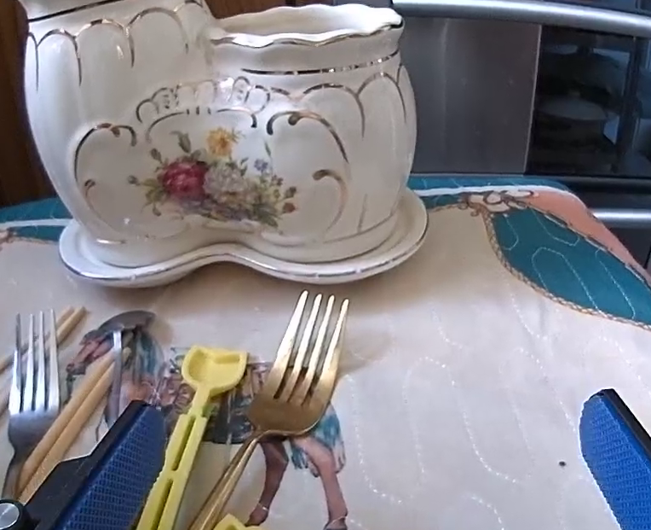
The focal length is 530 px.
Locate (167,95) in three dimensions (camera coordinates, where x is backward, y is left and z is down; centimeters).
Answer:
(-18.7, 6.1, -6.4)

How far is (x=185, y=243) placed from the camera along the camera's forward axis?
0.236 m

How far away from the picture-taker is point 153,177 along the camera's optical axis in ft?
0.664

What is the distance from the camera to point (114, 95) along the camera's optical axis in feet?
0.591

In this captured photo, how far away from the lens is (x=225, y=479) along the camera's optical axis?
0.153 m

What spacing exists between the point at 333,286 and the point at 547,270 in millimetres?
105

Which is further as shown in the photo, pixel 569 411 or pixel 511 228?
pixel 511 228

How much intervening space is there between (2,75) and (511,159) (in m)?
0.573

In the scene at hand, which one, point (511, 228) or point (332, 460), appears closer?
point (332, 460)

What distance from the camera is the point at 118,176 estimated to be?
19.8 cm

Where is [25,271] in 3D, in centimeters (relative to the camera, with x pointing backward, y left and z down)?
(-26.4, 17.2, 0.4)

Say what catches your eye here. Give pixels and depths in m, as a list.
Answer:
- holder (221,128): 0.193 m
- steel oven (629,68): 0.452 m

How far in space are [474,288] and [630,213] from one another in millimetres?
381

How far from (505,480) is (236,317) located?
0.133 m

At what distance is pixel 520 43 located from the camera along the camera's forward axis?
44.9 centimetres

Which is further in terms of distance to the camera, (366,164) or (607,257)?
(607,257)

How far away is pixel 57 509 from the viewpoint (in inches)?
2.87

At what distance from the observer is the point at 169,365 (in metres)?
0.207
